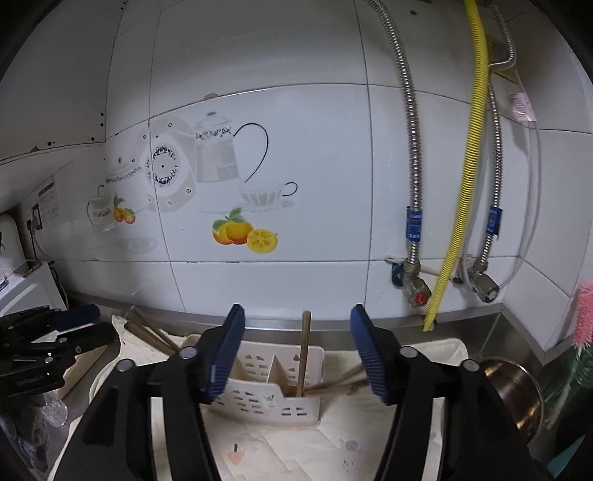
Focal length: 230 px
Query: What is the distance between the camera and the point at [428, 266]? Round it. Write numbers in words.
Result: thirteen inches
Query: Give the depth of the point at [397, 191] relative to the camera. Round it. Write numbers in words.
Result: eleven inches
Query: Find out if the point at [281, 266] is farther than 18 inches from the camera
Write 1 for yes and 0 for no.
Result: 0
